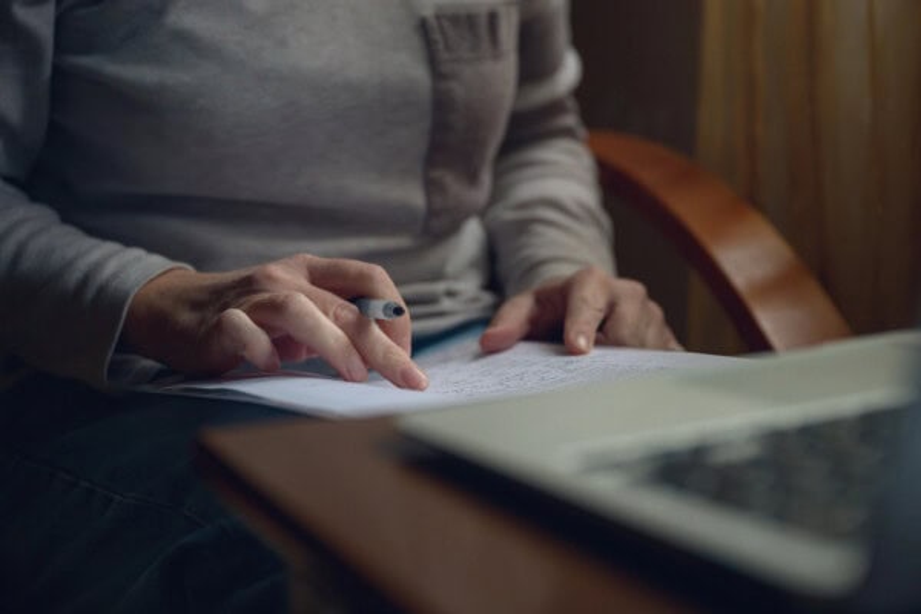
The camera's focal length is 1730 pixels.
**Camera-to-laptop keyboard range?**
60.3 cm

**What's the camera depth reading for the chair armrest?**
126.8 cm

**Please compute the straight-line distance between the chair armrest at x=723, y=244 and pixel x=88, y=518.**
53.8 cm

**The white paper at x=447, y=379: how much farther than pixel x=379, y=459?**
32.6 cm

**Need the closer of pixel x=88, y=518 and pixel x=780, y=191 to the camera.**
pixel x=88, y=518

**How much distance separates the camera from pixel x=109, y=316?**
99.2 cm

